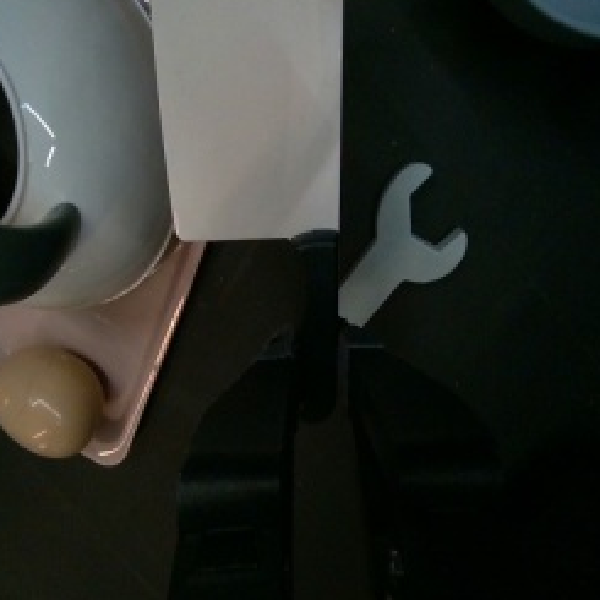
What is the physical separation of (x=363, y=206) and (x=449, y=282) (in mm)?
55

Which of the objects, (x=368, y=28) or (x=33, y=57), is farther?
(x=368, y=28)

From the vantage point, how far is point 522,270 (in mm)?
200

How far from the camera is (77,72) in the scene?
12.2 cm

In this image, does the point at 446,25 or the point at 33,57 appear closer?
the point at 33,57

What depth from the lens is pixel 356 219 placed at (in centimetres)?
20.5

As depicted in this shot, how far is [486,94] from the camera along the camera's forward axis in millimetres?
184

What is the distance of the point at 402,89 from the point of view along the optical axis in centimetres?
18.8

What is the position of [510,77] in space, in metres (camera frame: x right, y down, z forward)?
(0.101, -0.080, 0.182)

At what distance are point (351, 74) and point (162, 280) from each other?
0.137 m

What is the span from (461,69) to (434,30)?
1.9 cm

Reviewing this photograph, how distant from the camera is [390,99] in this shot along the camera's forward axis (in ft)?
0.622

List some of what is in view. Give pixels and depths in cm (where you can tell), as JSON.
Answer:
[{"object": "white toy wrench", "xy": [397, 241]}, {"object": "tray", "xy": [143, 353], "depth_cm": 24.3}, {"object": "pale blade", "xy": [253, 108]}, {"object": "egg", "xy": [40, 407]}]

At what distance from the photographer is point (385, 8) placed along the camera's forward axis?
0.597 ft

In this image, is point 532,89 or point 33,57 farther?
point 532,89

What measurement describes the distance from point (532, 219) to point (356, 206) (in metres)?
0.089

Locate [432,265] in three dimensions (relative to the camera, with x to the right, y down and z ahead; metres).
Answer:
(0.070, -0.014, 0.204)

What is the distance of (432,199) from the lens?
7.77 inches
